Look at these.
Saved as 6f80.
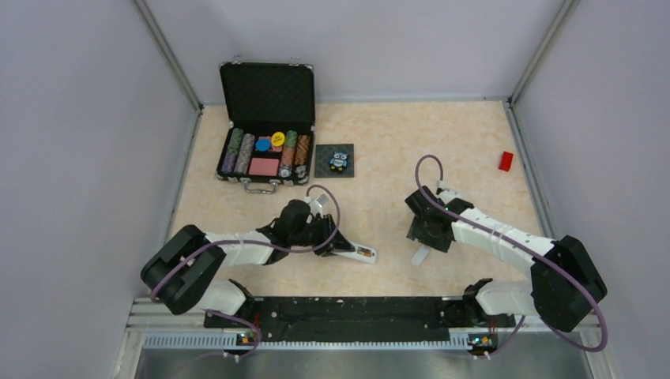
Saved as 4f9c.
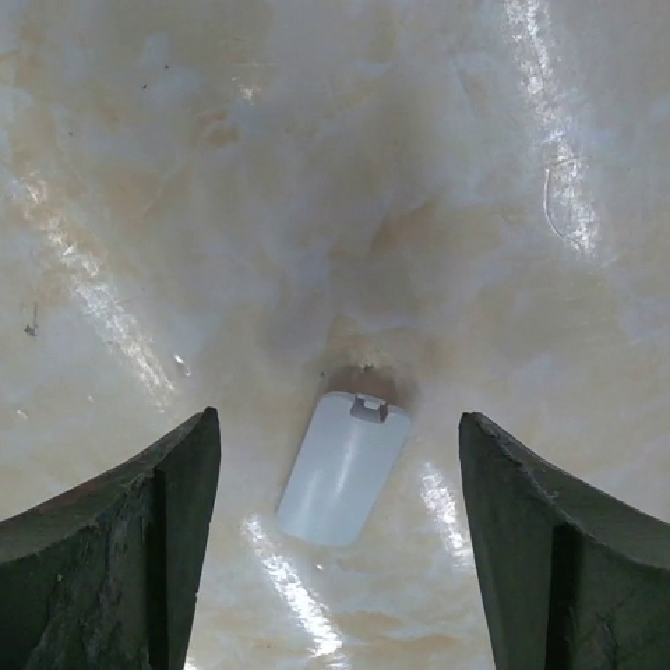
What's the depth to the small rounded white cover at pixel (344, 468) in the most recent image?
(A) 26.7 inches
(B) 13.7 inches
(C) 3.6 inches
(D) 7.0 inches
D

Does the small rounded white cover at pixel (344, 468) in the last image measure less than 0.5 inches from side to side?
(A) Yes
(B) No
B

